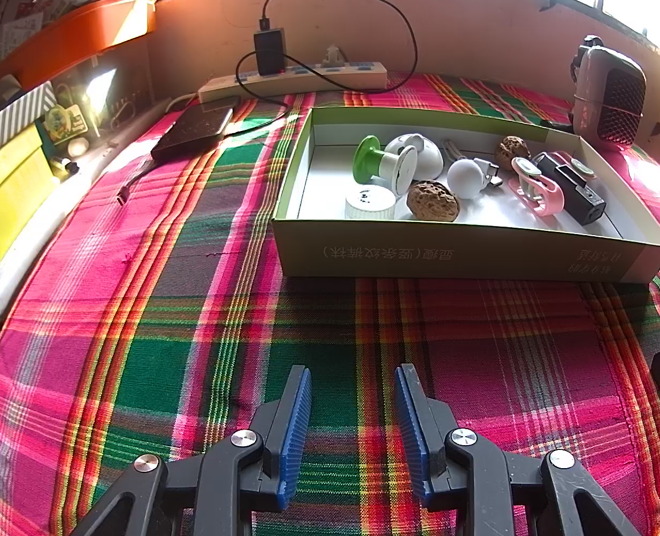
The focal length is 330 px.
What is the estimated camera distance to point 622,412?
95 millimetres

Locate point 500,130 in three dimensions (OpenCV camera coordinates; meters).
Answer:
(0.137, -0.116, 0.227)

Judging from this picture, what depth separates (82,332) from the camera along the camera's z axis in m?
0.148

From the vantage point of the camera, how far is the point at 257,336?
0.464 ft

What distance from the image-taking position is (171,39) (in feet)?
1.364

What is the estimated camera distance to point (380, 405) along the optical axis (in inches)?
4.60

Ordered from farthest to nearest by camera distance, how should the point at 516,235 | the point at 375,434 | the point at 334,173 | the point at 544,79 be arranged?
the point at 544,79 > the point at 334,173 > the point at 516,235 > the point at 375,434

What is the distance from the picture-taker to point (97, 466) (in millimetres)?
98

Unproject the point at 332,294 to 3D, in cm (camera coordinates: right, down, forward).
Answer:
(0.1, 1.2, 15.5)

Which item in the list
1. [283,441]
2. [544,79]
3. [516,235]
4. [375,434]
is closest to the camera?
[283,441]

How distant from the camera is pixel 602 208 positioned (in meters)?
0.175

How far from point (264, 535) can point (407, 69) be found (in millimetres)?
590

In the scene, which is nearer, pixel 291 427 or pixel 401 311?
pixel 291 427

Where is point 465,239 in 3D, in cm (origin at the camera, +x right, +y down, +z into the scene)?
(5.9, -1.3, 13.5)

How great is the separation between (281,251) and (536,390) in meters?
0.129

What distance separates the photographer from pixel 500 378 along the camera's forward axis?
119 mm

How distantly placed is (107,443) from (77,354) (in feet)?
0.196

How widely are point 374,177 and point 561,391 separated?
0.170 metres

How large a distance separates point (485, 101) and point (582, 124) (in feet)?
0.453

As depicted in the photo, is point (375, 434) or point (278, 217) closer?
point (375, 434)

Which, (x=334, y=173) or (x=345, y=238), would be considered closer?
(x=345, y=238)

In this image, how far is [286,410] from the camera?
0.286 feet

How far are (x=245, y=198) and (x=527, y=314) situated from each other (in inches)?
7.32
